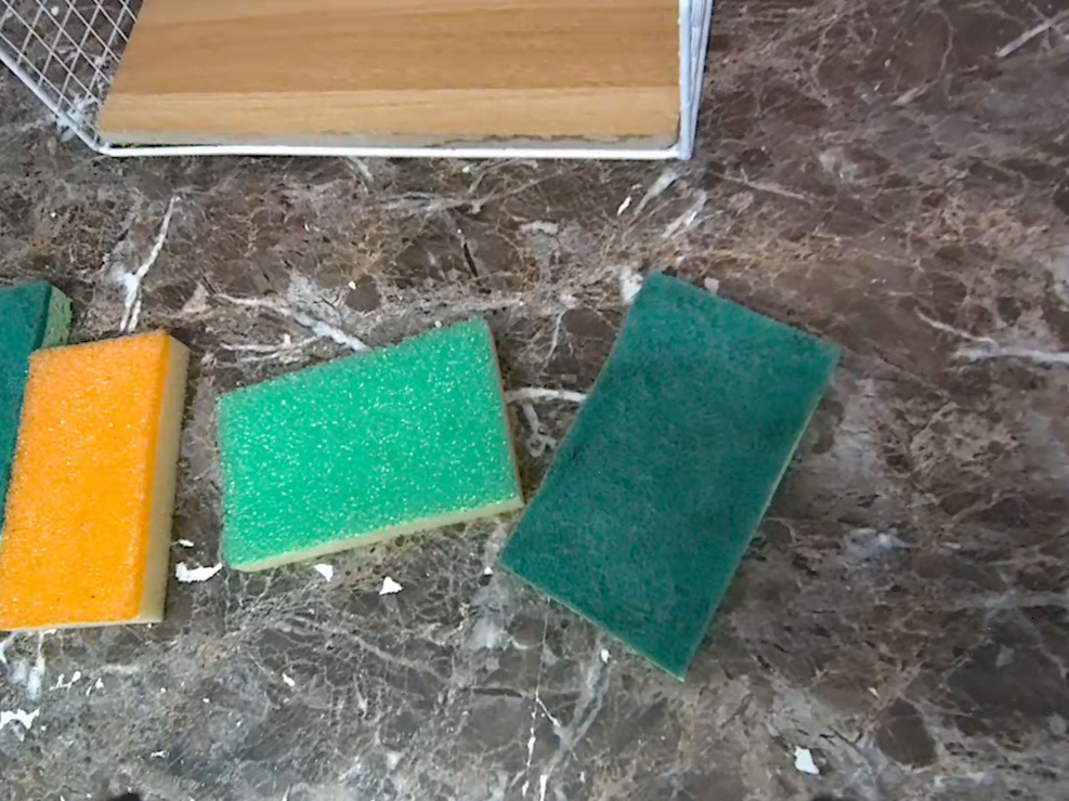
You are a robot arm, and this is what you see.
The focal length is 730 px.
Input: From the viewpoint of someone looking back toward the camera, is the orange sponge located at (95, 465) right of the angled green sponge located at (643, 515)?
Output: Yes.
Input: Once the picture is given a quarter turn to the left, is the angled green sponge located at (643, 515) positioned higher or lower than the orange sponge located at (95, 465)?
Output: Higher.
